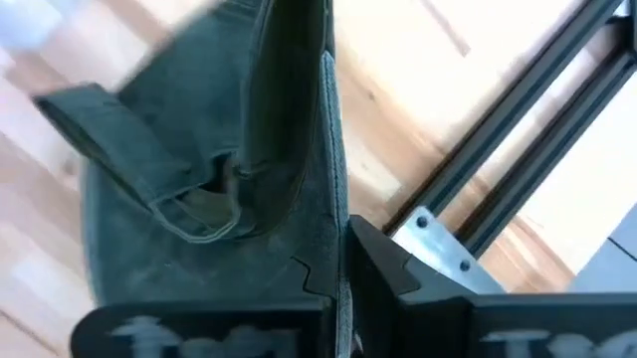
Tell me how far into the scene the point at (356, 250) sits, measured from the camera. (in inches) Around 3.4 inches.
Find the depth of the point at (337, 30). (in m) Around 0.261 metres.
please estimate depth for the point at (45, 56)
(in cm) Around 22.5 centimetres.
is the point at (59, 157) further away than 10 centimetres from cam Yes.
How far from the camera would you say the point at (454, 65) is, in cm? Around 28.2 centimetres.
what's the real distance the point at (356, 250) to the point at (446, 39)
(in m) Around 0.259 metres.
